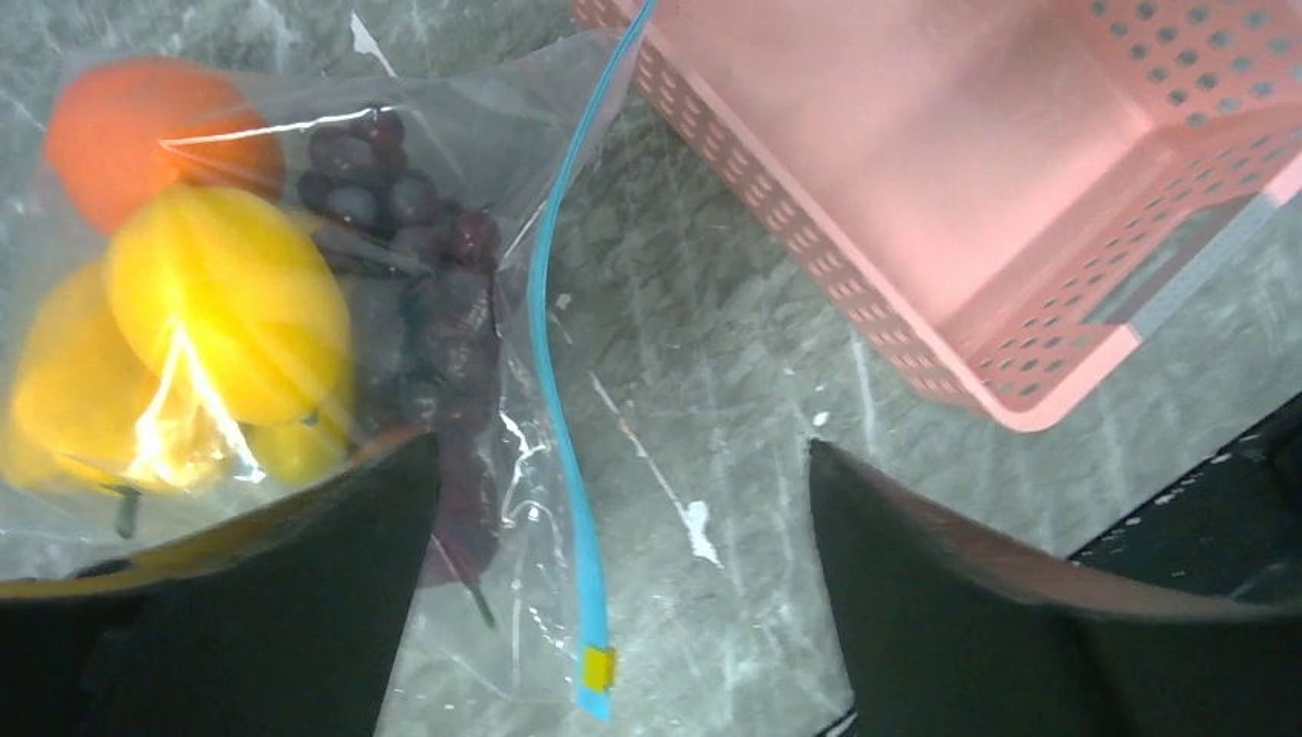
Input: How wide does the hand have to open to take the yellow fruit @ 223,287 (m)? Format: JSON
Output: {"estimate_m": 0.056}
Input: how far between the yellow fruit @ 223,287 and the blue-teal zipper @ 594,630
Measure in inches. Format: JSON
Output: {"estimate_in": 6.5}
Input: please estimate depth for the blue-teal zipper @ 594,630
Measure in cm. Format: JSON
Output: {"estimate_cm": 23.3}
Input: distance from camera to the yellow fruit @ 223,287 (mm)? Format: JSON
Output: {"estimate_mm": 205}
